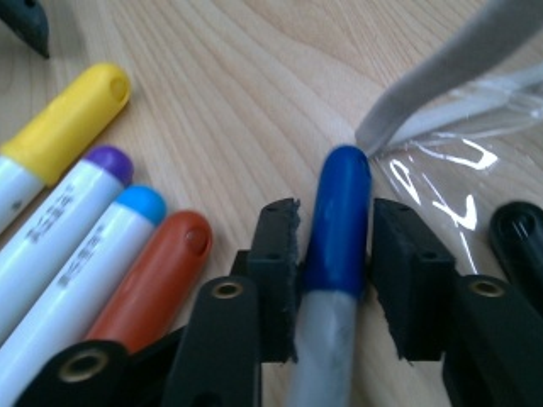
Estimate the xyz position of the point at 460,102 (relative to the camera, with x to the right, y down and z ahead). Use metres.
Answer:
(0.067, -0.036, 0.125)

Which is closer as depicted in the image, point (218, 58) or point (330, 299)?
point (330, 299)

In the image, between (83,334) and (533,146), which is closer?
(83,334)

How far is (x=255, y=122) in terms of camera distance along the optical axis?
13.5 cm

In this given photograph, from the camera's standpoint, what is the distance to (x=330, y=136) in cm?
13.1

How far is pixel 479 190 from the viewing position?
0.116 metres

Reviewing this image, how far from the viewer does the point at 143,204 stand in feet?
0.360

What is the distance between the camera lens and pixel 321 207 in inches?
3.72

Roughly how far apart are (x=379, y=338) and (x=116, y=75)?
4.73 inches

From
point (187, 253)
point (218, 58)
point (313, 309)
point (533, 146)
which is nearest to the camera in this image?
point (313, 309)

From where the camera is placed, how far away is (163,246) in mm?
100

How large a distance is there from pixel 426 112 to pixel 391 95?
0.035 metres

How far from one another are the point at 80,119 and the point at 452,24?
0.496 ft

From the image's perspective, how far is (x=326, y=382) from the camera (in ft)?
0.243

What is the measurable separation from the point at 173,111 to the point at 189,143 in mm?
17

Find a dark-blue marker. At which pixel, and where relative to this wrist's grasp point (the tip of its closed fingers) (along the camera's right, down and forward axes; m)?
[338, 221], offset (-0.002, -0.004, -0.021)

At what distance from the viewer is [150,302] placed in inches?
3.77

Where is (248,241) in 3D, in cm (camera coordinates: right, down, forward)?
(-0.7, 1.2, 11.5)
